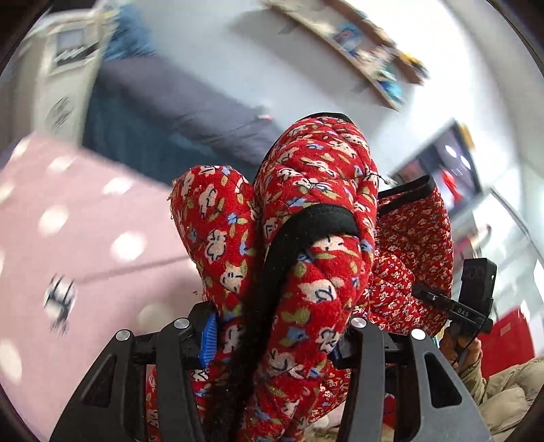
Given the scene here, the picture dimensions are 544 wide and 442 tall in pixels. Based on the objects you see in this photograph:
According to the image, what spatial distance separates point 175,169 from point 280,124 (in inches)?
36.62

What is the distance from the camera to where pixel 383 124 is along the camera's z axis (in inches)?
52.67

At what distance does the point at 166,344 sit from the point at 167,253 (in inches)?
17.31

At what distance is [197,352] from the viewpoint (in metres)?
0.06

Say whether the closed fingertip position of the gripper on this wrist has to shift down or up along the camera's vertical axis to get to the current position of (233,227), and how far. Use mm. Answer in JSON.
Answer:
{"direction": "up", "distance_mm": 36}

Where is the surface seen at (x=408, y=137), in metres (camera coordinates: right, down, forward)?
(1.151, -0.767, 1.352)

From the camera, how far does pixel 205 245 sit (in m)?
0.09

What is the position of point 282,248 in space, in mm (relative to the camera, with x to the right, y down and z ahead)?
(4, 7, 73)

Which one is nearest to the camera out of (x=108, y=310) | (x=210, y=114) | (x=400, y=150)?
(x=108, y=310)

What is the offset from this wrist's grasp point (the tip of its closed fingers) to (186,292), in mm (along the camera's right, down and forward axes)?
(-190, 106, 296)

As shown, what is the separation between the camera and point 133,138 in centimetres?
93.1

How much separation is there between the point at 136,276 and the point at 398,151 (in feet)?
6.31

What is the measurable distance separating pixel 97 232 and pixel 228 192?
0.45m

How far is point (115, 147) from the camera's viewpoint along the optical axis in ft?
3.16

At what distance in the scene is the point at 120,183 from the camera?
452 millimetres

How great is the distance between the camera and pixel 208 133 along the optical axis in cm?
93.2

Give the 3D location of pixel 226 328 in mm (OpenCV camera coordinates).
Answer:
(-19, 43, 83)

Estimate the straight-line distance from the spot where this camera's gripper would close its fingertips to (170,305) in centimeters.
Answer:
35.3

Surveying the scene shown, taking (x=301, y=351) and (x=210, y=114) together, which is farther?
(x=210, y=114)

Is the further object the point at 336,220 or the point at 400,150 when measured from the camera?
the point at 400,150

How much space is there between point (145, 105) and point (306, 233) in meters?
1.18

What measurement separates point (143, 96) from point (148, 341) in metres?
1.19

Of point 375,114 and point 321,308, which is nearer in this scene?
point 321,308

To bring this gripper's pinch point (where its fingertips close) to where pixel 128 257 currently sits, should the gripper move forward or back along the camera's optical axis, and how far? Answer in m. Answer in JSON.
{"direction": "forward", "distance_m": 0.247}

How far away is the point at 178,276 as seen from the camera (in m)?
0.43

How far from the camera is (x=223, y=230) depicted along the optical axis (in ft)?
0.29

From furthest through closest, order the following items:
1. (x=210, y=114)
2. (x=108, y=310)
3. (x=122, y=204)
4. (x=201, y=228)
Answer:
(x=210, y=114), (x=122, y=204), (x=108, y=310), (x=201, y=228)
